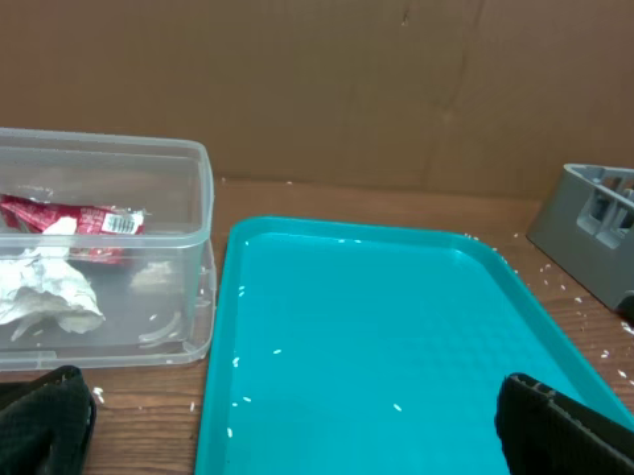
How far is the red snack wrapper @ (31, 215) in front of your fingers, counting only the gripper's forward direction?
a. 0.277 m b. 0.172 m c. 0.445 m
a. 0.277 m

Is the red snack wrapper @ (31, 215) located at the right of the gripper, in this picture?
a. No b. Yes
a. No

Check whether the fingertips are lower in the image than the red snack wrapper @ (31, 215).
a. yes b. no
a. yes

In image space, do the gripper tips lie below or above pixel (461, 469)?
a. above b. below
a. above

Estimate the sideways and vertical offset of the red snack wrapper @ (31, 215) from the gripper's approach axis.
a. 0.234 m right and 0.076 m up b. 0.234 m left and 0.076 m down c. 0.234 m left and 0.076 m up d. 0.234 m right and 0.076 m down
b. 0.234 m left and 0.076 m down

